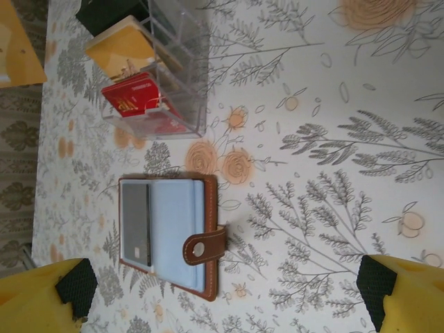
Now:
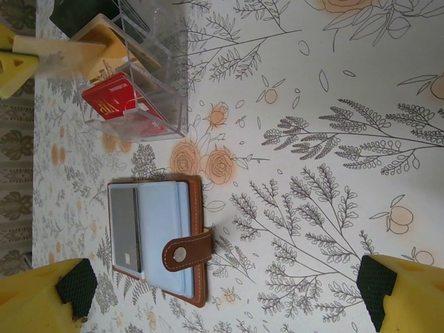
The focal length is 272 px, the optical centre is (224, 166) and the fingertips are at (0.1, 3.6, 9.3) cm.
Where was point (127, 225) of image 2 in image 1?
[138, 220]
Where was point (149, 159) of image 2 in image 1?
[163, 156]
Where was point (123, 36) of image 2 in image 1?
[151, 39]
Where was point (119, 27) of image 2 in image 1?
[148, 29]
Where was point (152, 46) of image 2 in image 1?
[175, 48]
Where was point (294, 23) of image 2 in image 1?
[318, 36]
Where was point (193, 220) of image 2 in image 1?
[208, 217]
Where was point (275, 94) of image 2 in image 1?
[295, 101]
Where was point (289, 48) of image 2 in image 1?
[312, 60]
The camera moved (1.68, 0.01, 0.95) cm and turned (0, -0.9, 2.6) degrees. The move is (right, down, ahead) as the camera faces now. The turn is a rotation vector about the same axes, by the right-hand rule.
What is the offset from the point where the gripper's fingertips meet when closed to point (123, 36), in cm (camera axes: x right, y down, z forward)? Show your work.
In image 1: (151, 39)
Lens distortion: small
Without the rotation = (151, 39) rotated by (0, 0.9, -2.6) degrees = (150, 43)
Disparity in x = 150 − 123 = 27 px
Pixels from centre = 150 − 224 = -74 px
Depth = (focal length × move right − pixels from centre × move ahead) ÷ disparity = (272 × 1.68 − (-74) × 0.95) ÷ 27 = (456.96 − (-70.3)) ÷ 27 = 527.26 ÷ 27 = 19.5 cm
Right of the camera = (x − centre x) × depth ÷ focal length = (123 − 224) × 19.5 ÷ 272 = -7.2 cm
Down from the camera = (y − centre y) × depth ÷ focal length = (36 − 166) × 19.5 ÷ 272 = -9.3 cm
From the fingertips = (right, down, depth) − fingertips = (-7.2, -9.3, 19.5) − (0.1, 3.6, 9.3) = (-7.3, -12.9, 10.2) cm
Between the fingers? no
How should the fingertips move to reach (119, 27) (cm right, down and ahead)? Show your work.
In image 1: (148, 29)
Lens distortion: small
Without the rotation = (148, 29) rotated by (0, 0.9, -2.6) degrees = (146, 33)
Disparity in x = 146 − 119 = 27 px
Pixels from centre = 146 − 224 = -78 px
Depth = (focal length × move right − pixels from centre × move ahead) ÷ disparity = (272 × 1.68 − (-78) × 0.95) ÷ 27 = (456.96 − (-74.1)) ÷ 27 = 531.06 ÷ 27 = 19.7 cm
Right of the camera ≈ -7.7 cm
Down from the camera ≈ -10.2 cm
From the fingertips = (right, down, depth) − fingertips = (-7.7, -10.2, 19.7) − (0.1, 3.6, 9.3) = (-7.8, -13.8, 10.4) cm
Between the fingers? no
